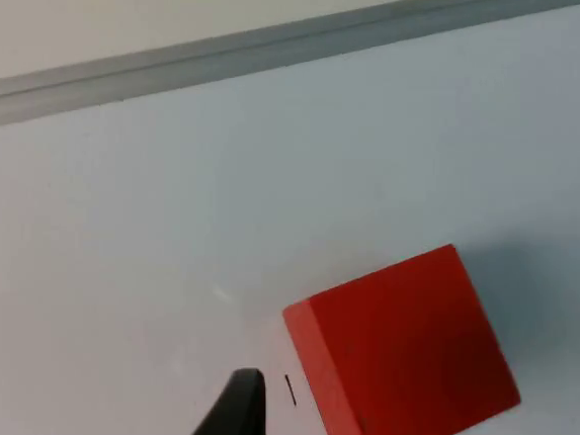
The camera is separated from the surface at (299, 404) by nine inches.
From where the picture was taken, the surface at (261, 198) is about nine inches away.
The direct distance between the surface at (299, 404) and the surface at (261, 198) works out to three inches.
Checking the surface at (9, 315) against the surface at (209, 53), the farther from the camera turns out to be the surface at (209, 53).
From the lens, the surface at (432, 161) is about ten inches away.
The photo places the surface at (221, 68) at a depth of ten inches.
